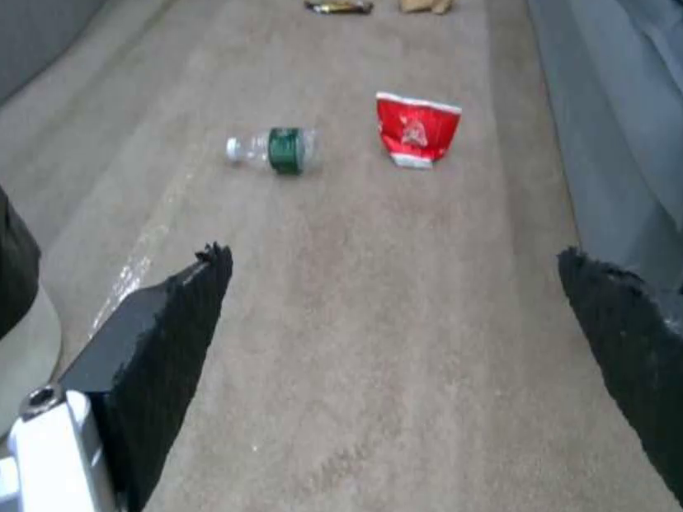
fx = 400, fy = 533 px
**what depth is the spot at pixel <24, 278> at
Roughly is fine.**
approx. 19 inches

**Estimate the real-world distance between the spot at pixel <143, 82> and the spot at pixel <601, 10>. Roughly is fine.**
approx. 38 inches

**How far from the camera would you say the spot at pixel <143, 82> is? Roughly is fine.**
approx. 39 inches

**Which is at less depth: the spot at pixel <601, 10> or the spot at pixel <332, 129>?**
the spot at pixel <601, 10>

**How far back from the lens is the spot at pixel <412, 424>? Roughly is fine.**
approx. 20 inches

